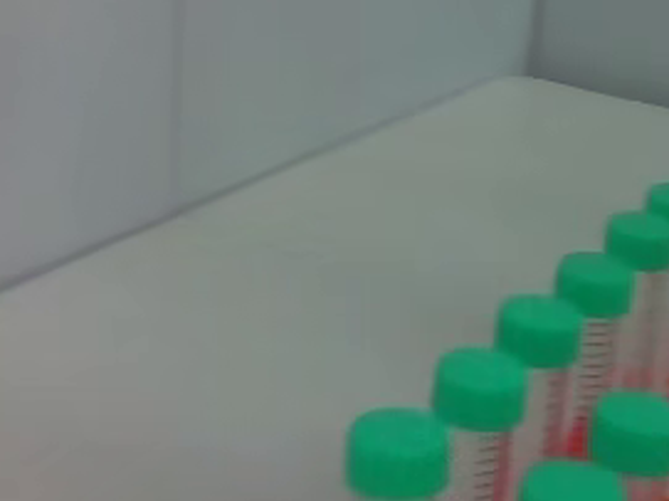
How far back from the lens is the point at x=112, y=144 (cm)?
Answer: 66.6 centimeters
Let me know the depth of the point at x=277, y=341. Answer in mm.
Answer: 608 millimeters
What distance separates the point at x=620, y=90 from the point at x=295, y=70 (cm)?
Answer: 31.0 centimeters
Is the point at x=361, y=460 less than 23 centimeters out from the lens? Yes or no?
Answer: no
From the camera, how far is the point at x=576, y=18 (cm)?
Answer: 99.9 centimeters
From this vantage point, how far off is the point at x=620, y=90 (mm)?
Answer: 998 millimeters
